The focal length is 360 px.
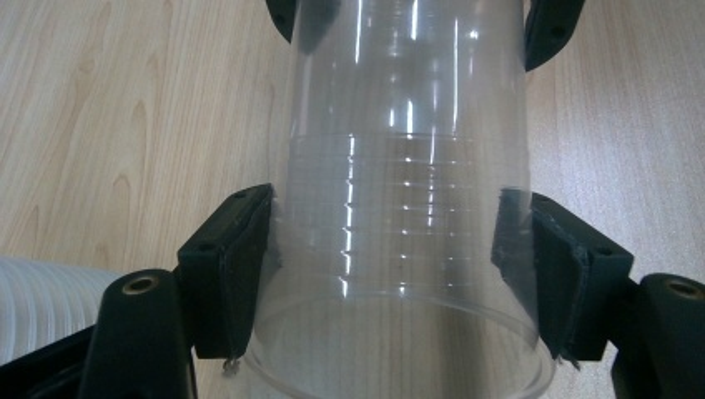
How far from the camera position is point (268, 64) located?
8.23 inches

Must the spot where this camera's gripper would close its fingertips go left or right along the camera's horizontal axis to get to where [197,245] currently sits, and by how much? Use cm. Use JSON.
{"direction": "left", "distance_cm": 4.1}

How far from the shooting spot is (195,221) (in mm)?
188

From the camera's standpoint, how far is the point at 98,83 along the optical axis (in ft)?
0.812

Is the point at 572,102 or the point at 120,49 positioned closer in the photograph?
the point at 572,102

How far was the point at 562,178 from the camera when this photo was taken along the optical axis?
14.6cm

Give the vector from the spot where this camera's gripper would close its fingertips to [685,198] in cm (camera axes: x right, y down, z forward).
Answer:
(11.4, -0.8, 2.0)

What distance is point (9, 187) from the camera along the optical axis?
240 millimetres

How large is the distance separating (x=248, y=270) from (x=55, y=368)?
1.46 inches

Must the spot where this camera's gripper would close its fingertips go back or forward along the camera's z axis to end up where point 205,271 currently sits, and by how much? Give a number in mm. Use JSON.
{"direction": "back", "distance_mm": 43}

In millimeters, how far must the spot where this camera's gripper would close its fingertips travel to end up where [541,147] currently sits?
86

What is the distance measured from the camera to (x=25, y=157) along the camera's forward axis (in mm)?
245

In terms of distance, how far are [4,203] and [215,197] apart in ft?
0.537

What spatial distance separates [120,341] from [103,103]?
0.796 ft

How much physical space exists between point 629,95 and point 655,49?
0.025 meters

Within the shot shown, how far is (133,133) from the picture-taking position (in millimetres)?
222

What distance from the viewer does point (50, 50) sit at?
277 mm

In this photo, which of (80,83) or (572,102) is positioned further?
(80,83)

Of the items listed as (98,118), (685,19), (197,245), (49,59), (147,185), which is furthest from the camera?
(49,59)

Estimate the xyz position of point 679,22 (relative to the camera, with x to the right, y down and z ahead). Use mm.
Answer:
(139, -76, 154)

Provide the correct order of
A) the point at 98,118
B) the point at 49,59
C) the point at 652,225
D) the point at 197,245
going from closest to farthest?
the point at 197,245
the point at 652,225
the point at 98,118
the point at 49,59

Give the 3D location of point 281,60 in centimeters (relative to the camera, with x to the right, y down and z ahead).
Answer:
(-4.1, -8.0, 20.7)

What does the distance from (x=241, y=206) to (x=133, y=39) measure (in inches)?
9.31

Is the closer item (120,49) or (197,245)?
(197,245)

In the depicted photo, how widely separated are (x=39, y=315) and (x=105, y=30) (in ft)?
0.784

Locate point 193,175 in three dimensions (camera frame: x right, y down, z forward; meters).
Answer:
(-0.088, -0.014, 0.198)

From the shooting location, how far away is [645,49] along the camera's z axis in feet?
0.505
